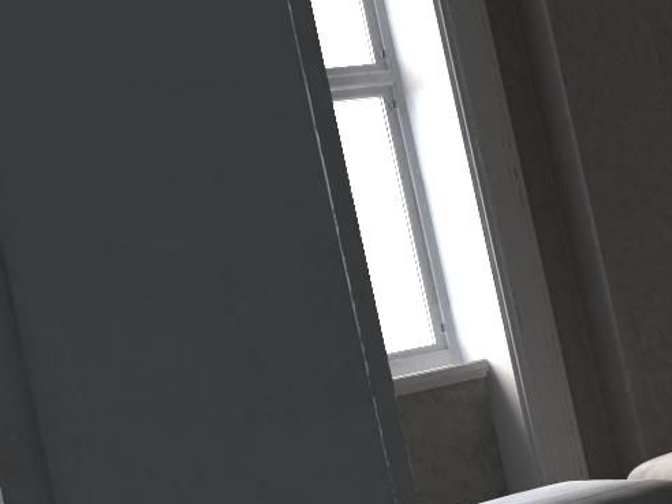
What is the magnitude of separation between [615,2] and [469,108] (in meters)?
0.74

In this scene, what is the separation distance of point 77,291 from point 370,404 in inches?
6.3

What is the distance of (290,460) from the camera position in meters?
0.59

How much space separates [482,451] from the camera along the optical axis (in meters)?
4.70

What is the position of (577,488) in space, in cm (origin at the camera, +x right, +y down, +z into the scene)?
(71, 70, 353)

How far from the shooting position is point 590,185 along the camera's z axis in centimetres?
463

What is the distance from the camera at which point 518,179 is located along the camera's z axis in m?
4.71

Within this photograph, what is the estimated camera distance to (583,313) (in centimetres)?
473

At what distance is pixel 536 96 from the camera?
4829 millimetres

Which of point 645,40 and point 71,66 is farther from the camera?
point 645,40

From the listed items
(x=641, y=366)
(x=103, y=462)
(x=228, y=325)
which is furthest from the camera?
(x=641, y=366)

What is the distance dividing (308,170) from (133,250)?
103 mm

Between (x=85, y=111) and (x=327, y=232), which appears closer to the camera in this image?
(x=85, y=111)

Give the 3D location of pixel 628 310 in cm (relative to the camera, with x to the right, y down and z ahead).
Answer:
(111, 22, 459)

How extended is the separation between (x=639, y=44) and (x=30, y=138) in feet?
14.9

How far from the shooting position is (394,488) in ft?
2.02

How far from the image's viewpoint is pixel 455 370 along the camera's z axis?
15.3 ft

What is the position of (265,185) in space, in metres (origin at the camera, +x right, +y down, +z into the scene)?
(-0.04, -0.03, 0.62)

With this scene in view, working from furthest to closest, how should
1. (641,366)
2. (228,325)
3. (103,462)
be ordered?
(641,366) → (228,325) → (103,462)

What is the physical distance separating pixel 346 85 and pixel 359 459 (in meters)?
4.39

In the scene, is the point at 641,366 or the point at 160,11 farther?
the point at 641,366

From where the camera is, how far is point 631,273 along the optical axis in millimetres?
4630

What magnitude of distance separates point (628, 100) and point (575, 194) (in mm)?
436
